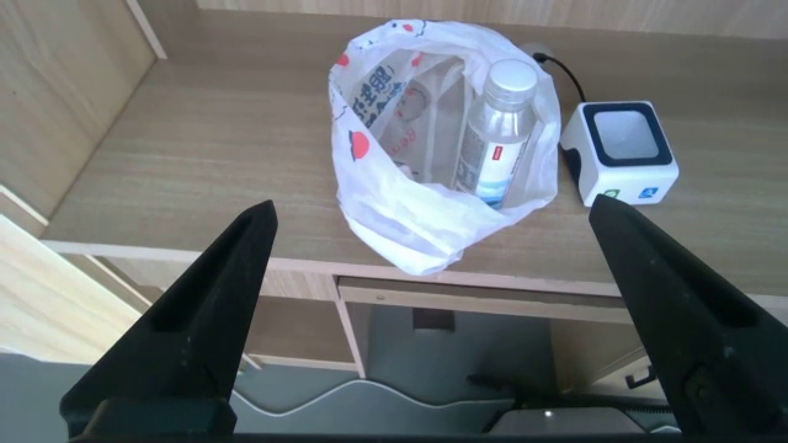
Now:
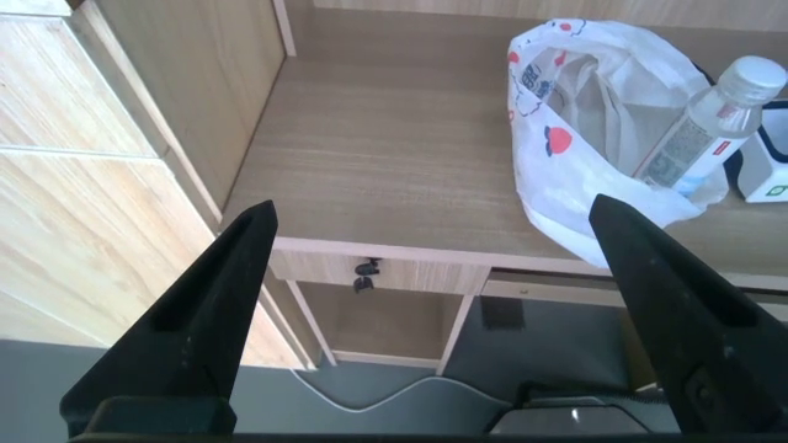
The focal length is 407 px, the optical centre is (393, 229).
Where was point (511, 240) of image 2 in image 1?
[335, 247]
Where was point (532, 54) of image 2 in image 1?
[378, 56]
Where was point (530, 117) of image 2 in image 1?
[339, 121]
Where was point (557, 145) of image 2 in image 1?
[358, 150]
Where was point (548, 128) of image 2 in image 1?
[351, 132]
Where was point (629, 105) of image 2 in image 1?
hidden
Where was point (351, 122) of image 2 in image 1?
[204, 126]
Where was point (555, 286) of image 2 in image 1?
[406, 291]
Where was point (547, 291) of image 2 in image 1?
[401, 296]
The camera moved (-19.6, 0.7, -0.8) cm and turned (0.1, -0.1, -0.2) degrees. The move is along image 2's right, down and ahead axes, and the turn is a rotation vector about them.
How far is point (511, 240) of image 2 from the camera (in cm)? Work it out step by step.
Same point in image 1: (335, 247)
Lens distortion: small
With the camera's turn undone = (335, 247) rotated by (-0.1, 0.1, 0.2) degrees = (336, 248)
Disparity in x = 336 − 511 = -175 px
Pixels from centre = 336 − 393 = -57 px
Depth = (focal length × move right − pixels from centre × move ahead) / disparity = (407 × (-19.6) − (-57) × (-0.8)) / (-175) = (-7977.2 − 45.6) / (-175) = -8022.8 / (-175) = 45.8 cm
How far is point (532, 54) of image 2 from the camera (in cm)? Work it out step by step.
Same point in image 1: (378, 56)
Lens distortion: small
With the camera's turn undone = (378, 56) rotated by (-0.1, 0.1, 0.2) degrees = (379, 57)
Disparity in x = 379 − 532 = -153 px
Pixels from centre = 379 − 393 = -14 px
Depth = (focal length × move right − pixels from centre × move ahead) / disparity = (407 × (-19.6) − (-14) × (-0.8)) / (-153) = (-7977.2 − 11.2) / (-153) = -7988.4 / (-153) = 52.2 cm
